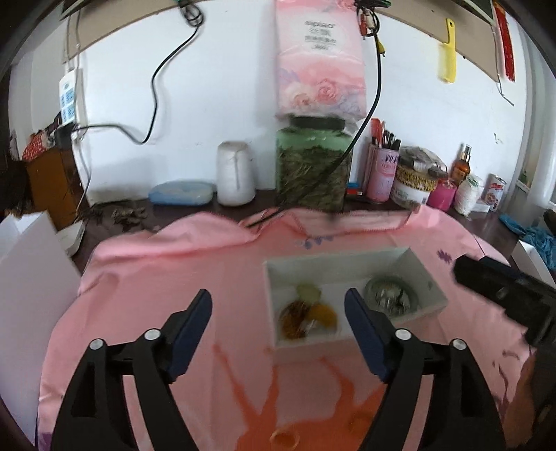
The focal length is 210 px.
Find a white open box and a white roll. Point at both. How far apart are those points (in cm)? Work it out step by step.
White open box: pixel (351, 269), depth ≈ 24.0 cm
White roll: pixel (235, 177), depth ≈ 36.6 cm
Difference in the image plane ≈ 21.8 cm
Depth difference = 36.6 − 24.0 = 12.6 cm
Straight-line distance = √(difference in the image plane² + depth difference²) = √(21.8² + 12.6²) = 25.2 cm
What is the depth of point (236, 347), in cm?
18.2
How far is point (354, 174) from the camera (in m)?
0.46
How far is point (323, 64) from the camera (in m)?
0.22
